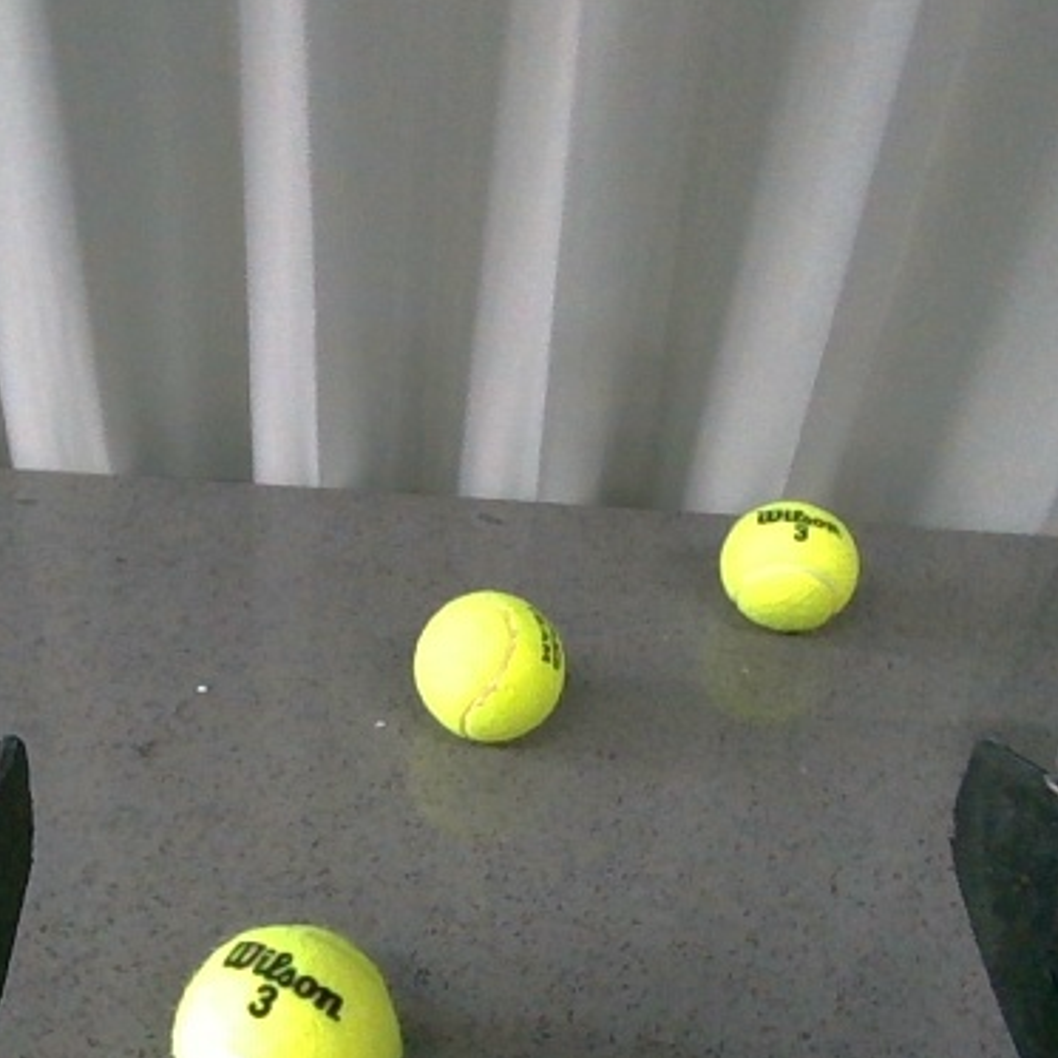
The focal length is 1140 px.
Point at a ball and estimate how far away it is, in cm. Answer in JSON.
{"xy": [287, 1045], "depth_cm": 31.3}
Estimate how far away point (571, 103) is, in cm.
57.2
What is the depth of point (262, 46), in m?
0.57
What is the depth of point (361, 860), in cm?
44.6
